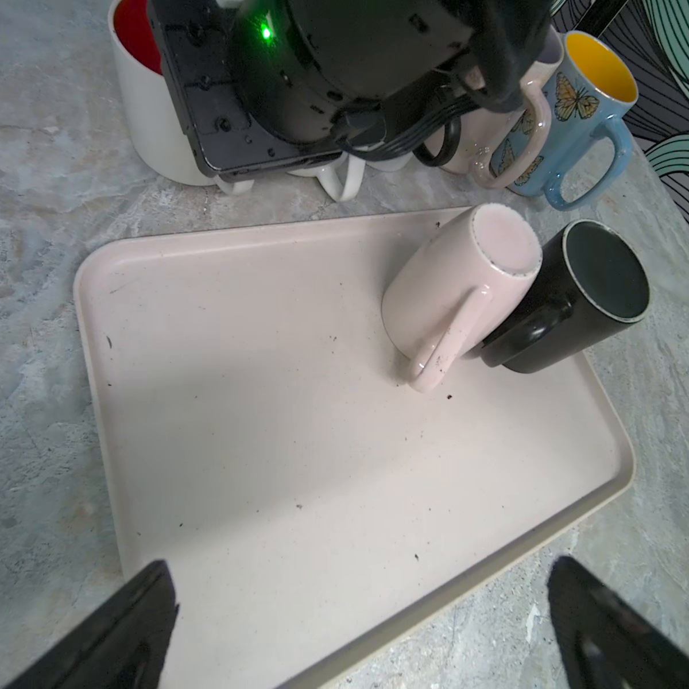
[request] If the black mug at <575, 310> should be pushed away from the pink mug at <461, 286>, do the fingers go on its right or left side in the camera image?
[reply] Left
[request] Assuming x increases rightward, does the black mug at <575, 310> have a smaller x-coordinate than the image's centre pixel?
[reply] No
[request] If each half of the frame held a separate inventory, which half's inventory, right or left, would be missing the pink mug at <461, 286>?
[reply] Left
